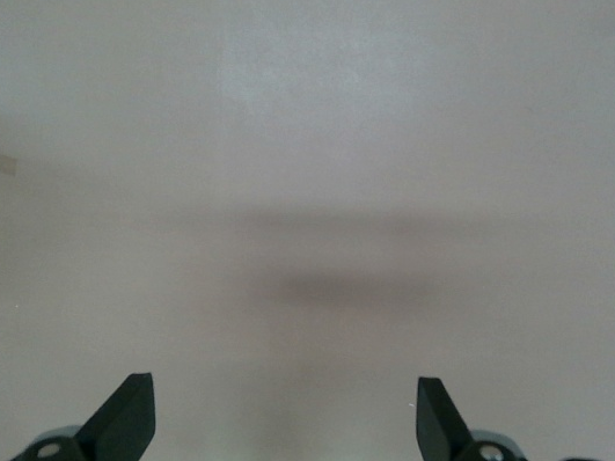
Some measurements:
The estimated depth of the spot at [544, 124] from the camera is 0.528 m.
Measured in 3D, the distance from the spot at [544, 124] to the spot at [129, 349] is 0.616 m.
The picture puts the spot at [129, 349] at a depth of 0.626 m.
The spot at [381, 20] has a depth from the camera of 0.513 m.
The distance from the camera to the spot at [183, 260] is 0.592 m.
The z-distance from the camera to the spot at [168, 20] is 0.528 m.
